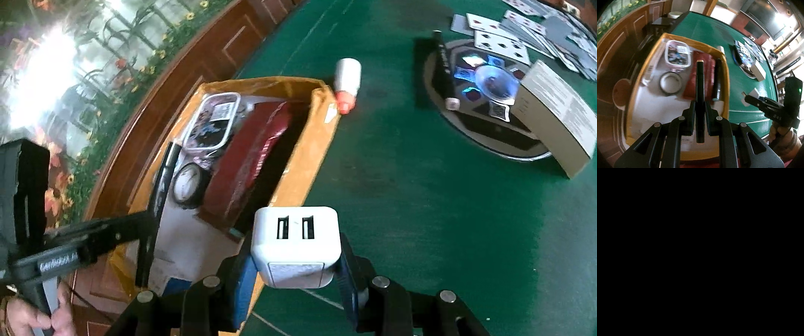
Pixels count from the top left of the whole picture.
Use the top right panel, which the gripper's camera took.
The z-distance from the camera to the black tube @ [718, 77] is 22.2 centimetres.
Measured from the camera, the yellow-rimmed cardboard box @ [726, 72] is 22.9 centimetres away.
Seen from the camera, point [636, 98] lies at a depth of 14.0 centimetres.
